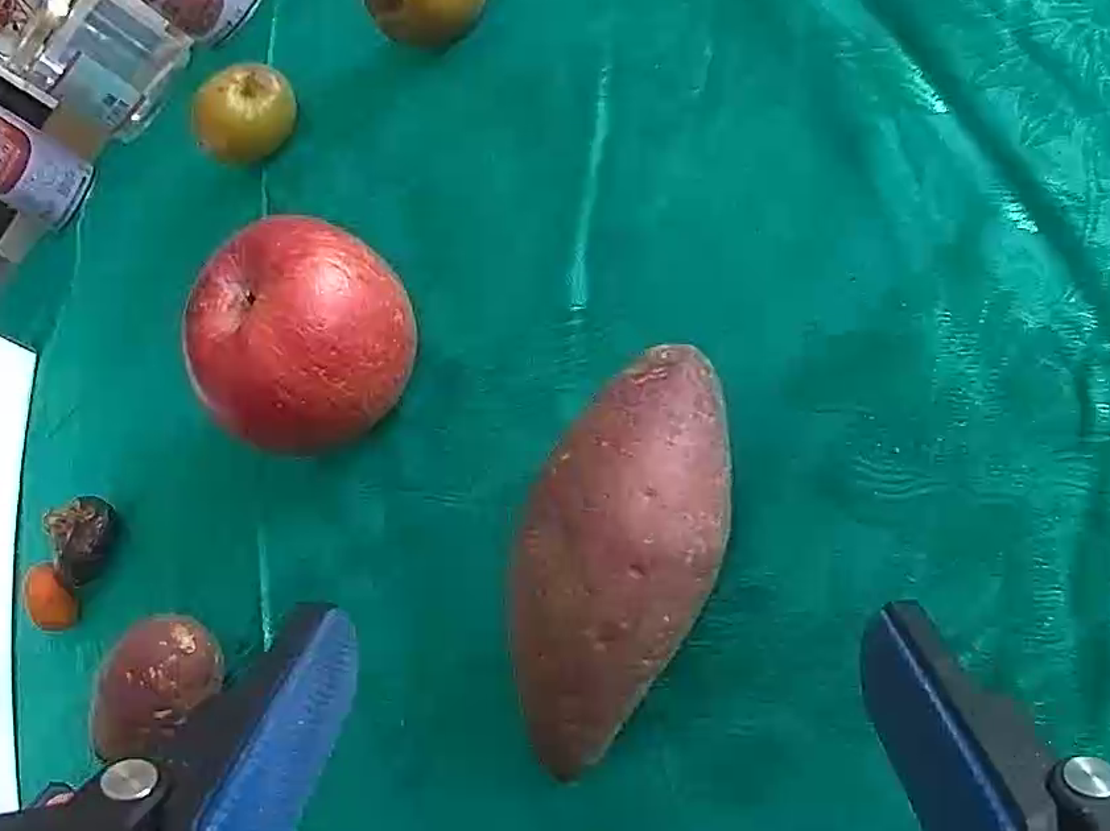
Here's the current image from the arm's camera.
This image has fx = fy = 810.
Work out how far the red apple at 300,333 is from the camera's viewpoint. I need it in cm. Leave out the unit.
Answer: 19.4
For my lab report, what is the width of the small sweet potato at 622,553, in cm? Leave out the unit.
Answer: 3.8
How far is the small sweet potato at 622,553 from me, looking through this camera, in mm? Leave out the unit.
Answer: 139
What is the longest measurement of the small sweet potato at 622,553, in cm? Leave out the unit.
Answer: 8.0
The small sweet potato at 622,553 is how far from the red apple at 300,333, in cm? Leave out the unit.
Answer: 10.6
